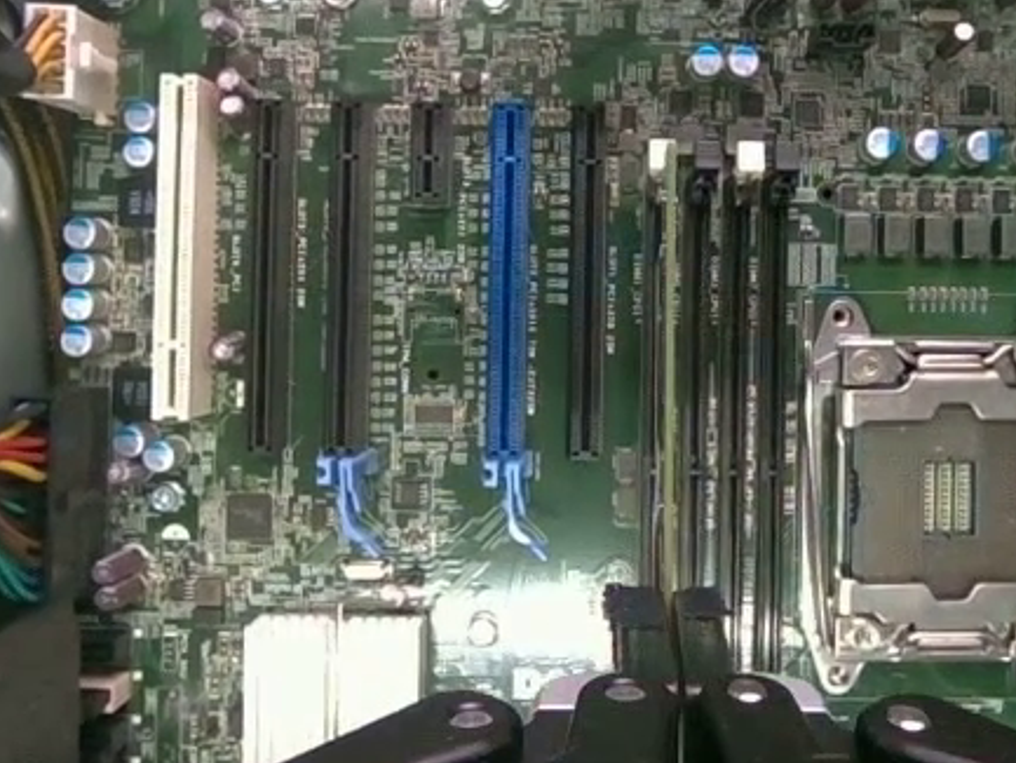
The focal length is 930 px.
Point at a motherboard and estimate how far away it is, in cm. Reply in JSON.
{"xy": [526, 285], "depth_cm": 24.1}
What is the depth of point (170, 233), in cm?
22.8
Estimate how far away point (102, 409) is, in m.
0.23
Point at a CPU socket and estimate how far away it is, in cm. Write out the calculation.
Position in the image: (949, 520)
Endpoints: (953, 339), (953, 658)
Size in the image = 658 - 339 = 319 px
Real size ≈ 8.3 cm
Depth = focal length · real size / size in the image = 930 · 8.3 / 319 = 24.2 cm
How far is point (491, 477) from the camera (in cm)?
22.7
